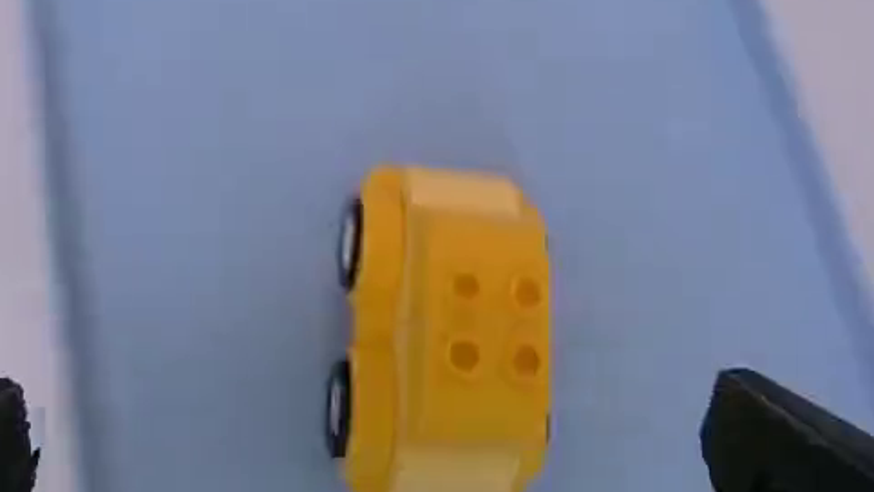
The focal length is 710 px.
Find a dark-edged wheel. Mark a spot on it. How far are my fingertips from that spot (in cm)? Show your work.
Where the fingertips would meet: at (371, 414), depth ≈ 9.5 cm
Dark-edged wheel: at (337, 416), depth ≈ 20.7 cm
Forward = object depth - fingertip depth = 20.7 - 9.5 = 11.2 cm
Right of the fingertips ≈ -0.9 cm
Down from the fingertips ≈ 4.2 cm
Total distance = sqrt(forward^2 + right^2 + down^2) = sqrt(11.2^2 + (-0.9)^2 + 4.2^2) = 12.0 cm
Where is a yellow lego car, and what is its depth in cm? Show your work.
Location: (438, 395)
Edges: (352, 333), (549, 342)
Size in the image = sqrt((549 - 352)^2 + (342 - 333)^2) = 197 px
Real size ≈ 5.2 cm
Depth = focal length * real size / size in the image = 710 * 5.2 / 197 = 18.7 cm
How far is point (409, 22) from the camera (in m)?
0.270
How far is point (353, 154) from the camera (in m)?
0.252
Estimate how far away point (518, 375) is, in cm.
18.4
